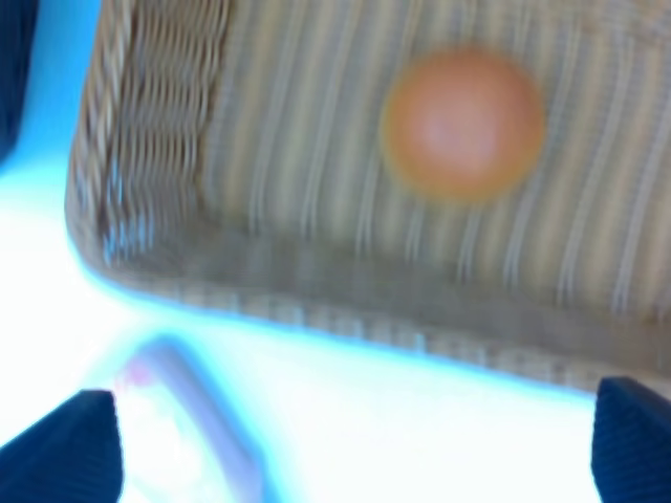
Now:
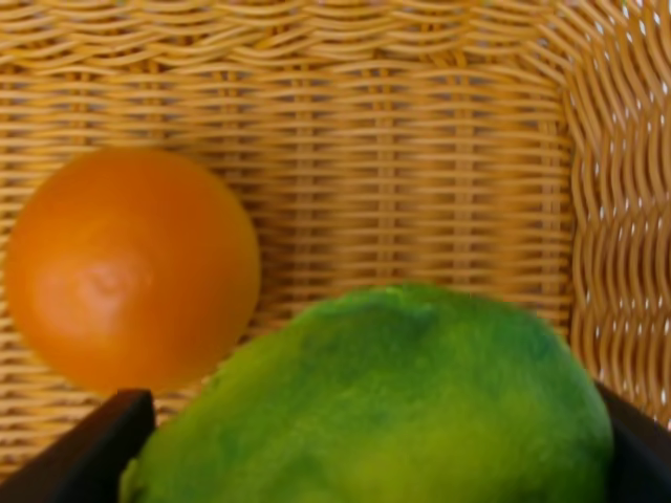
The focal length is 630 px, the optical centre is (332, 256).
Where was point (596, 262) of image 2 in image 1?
out of view
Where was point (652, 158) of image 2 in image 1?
out of view
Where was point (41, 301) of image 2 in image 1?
[415, 130]
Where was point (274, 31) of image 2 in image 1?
out of view
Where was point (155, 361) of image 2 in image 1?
[467, 186]
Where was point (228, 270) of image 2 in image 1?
[523, 140]
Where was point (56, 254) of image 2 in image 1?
[433, 102]
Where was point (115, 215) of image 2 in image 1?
[478, 86]
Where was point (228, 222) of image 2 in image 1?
[528, 109]
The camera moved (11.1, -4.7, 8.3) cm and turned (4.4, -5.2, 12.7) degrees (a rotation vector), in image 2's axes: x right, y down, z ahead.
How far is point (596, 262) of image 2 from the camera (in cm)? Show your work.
In image 1: out of view, so can't triangulate
Depth ≈ 18.4 cm
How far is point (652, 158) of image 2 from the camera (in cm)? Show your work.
In image 1: out of view, so can't triangulate
Depth ≈ 16.6 cm
